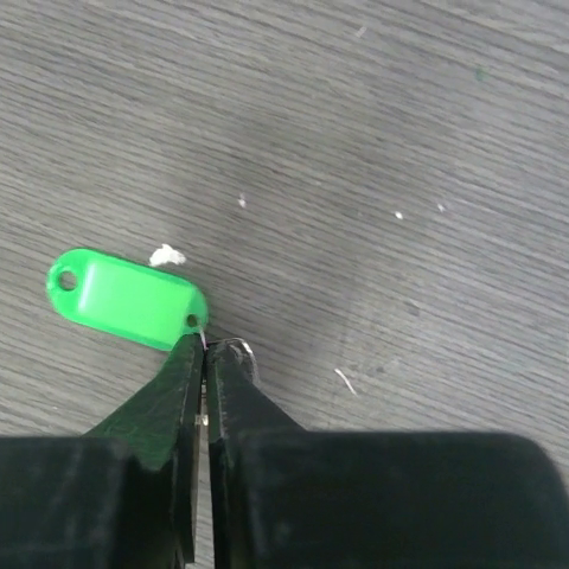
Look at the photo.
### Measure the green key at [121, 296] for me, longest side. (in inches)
1.9

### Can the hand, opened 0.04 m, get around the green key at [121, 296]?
Yes.

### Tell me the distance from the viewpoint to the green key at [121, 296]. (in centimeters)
15.1

